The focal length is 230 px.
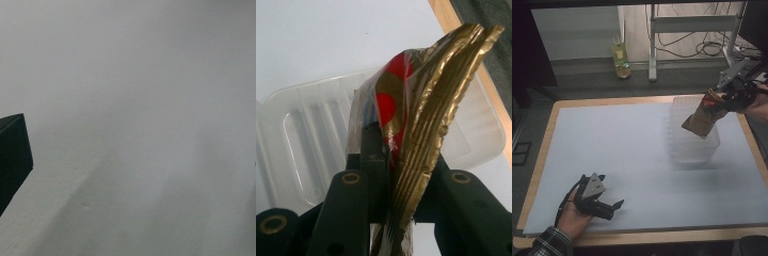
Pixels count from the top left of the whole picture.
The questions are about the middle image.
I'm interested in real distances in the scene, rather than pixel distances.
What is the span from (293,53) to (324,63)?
4.4 centimetres

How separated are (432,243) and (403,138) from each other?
0.890ft

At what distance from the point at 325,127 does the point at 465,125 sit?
0.572ft

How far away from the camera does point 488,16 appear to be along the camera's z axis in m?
1.291

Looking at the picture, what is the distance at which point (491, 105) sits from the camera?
0.854 feet

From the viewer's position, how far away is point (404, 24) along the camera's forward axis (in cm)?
37.3

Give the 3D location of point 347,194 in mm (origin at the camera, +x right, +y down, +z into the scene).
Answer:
(-11, 19, 65)

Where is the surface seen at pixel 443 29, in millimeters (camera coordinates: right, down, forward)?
(100, -167, 397)

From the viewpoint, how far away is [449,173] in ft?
0.255

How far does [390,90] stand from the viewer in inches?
3.32

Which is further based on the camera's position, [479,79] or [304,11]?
[304,11]

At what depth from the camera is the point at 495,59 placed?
4.010ft

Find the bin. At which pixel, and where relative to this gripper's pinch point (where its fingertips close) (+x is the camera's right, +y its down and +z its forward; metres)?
(301, 144), offset (-0.106, 0.014, 0.171)

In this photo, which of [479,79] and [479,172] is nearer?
[479,79]

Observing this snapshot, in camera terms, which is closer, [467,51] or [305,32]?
[467,51]

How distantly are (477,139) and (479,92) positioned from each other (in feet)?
0.177

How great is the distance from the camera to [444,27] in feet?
1.312

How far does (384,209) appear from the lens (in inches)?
3.17
